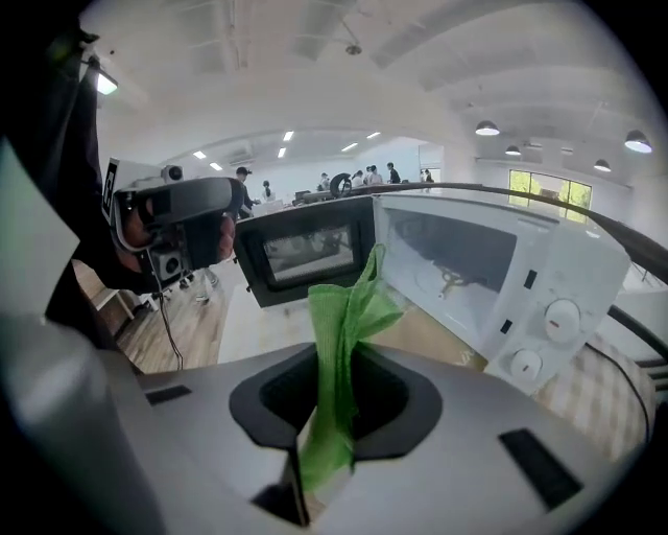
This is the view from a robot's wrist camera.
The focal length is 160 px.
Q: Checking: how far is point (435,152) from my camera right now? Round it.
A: It's 345 cm away.
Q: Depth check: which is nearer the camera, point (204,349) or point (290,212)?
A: That would be point (290,212).
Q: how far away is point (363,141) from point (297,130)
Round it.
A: Looks like 199 cm.
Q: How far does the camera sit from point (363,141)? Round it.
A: Estimated at 346 cm.
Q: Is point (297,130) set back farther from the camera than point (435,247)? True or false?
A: true
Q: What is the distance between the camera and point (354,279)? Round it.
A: The camera is 44 cm from point (354,279).
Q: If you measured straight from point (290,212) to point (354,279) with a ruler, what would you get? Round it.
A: Looks like 24 cm.
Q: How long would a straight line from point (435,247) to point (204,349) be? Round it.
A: 175 cm or so.
